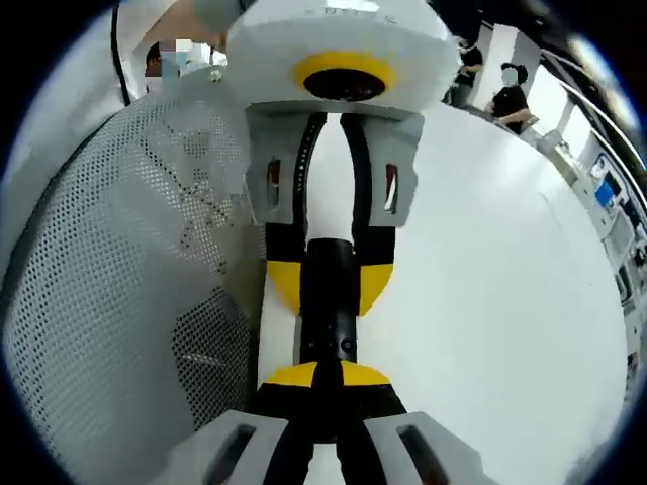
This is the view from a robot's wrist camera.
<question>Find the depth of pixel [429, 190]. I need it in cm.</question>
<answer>About 23.4 cm.</answer>
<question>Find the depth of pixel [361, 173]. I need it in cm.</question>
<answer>About 10.6 cm.</answer>
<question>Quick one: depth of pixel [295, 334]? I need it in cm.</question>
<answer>About 14.6 cm.</answer>
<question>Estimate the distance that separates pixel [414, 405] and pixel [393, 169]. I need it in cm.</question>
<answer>About 15.6 cm.</answer>
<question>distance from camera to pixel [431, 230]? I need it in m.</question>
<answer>About 0.200 m.</answer>
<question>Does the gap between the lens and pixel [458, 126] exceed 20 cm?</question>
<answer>Yes.</answer>
